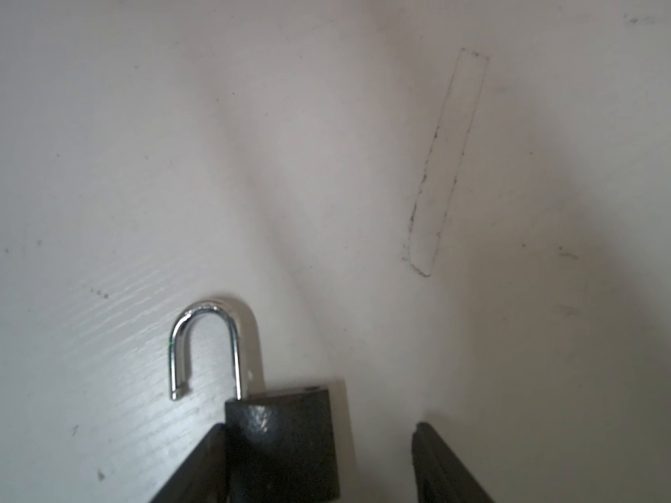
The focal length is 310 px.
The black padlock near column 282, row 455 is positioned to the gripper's left.
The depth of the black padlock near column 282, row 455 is 3 in.
